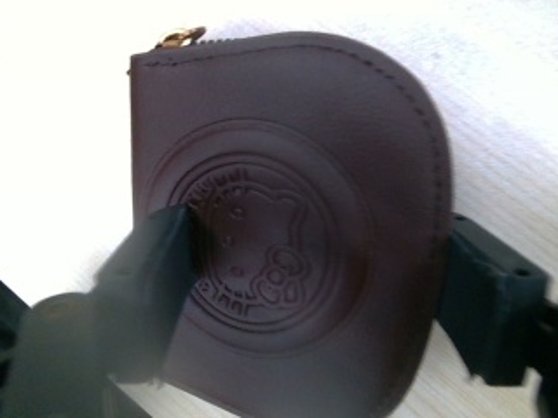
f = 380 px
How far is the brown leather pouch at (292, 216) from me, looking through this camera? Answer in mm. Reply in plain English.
Looks like 93 mm.
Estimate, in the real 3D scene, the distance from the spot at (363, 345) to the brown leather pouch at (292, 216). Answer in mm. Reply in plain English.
They're about 37 mm apart.
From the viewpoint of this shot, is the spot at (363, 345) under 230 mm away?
Yes.
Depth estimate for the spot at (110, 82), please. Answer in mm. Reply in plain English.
I'd estimate 130 mm.
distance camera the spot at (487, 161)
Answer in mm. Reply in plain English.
That's 105 mm.
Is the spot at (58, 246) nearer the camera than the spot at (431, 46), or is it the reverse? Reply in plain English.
The spot at (431, 46) is nearer.
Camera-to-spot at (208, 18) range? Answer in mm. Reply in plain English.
Estimated at 117 mm.
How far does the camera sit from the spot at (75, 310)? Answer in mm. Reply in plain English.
62 mm or so.
